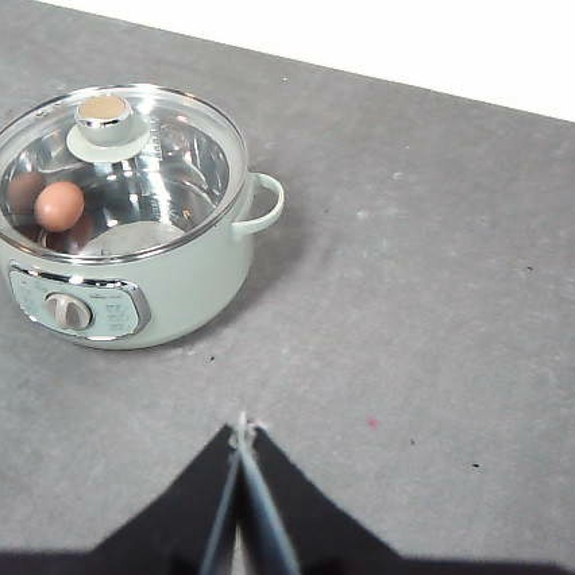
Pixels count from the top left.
Operator: Which object, the brown egg located at (x=61, y=200) or the pot located at (x=123, y=255), has the smaller real-world dimensions?
Robot: brown egg
Operator: Please state how far the pot located at (x=123, y=255) has to travel left/right, up/down and forward/back, in directions relative to the camera, to get to the lid located at (x=111, y=173). Give it in inches. Round it.
Robot: left by 1; up by 4; forward by 5
